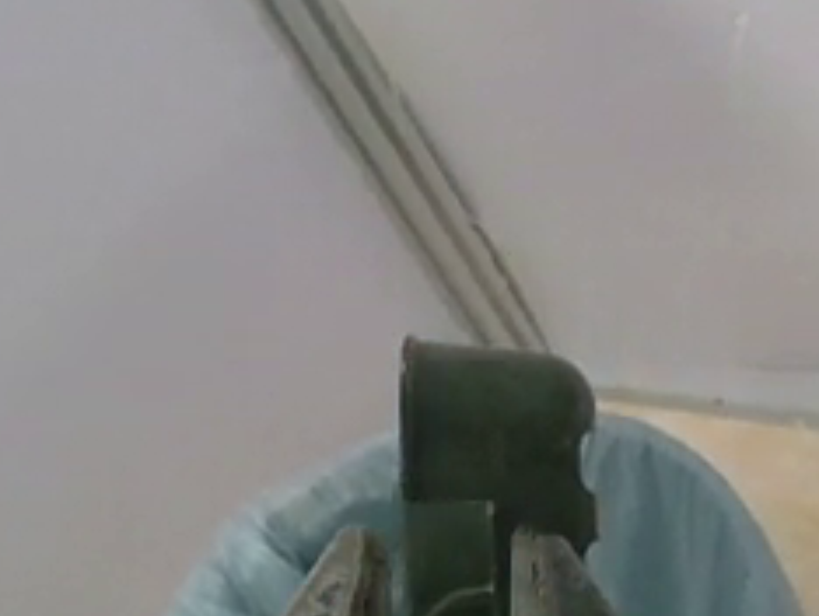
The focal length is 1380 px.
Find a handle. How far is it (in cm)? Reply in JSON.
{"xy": [495, 425], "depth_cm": 18.8}
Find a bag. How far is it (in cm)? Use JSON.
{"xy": [698, 575], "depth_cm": 43.6}
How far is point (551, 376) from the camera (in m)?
0.195
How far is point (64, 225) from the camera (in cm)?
70.1
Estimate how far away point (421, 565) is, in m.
0.157
